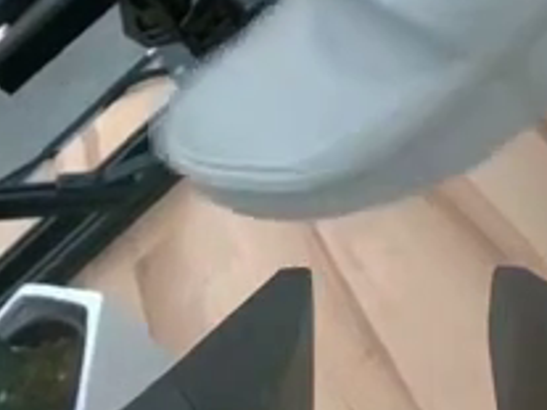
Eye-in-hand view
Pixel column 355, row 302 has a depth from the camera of 49.5 centimetres.
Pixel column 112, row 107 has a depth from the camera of 83.6 centimetres.
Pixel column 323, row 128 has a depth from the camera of 20.2 centimetres.
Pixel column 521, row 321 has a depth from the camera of 9.1 centimetres.
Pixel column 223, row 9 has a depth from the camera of 63.8 centimetres.
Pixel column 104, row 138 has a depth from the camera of 80.3 centimetres.
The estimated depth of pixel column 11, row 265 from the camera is 74.8 centimetres.
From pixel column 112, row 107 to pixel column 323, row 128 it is 66.0 centimetres.
